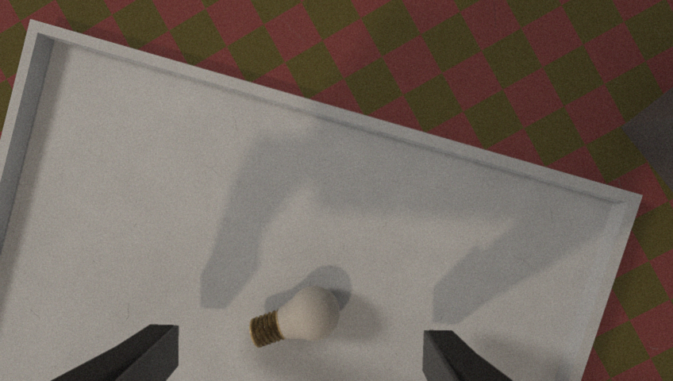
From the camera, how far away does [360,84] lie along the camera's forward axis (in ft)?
0.47

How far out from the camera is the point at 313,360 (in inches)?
5.70

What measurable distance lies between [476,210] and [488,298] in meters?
0.04

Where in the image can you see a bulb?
(298,318)

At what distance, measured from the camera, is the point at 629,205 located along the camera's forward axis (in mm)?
131

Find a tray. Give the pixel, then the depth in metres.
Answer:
(271, 217), 0.143 metres

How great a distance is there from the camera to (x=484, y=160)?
13.2 centimetres

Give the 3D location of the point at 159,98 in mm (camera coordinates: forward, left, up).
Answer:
(144, 75, 39)

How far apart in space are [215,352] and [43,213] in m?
0.10

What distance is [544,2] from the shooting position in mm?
139

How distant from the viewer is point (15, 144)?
142 mm

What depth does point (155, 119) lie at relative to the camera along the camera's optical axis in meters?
0.14

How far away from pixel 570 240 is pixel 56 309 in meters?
0.22

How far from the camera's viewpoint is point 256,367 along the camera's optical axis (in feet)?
0.48

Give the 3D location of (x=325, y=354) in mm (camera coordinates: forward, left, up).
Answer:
(144, 5, -70)

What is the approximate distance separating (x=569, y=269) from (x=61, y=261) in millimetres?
216
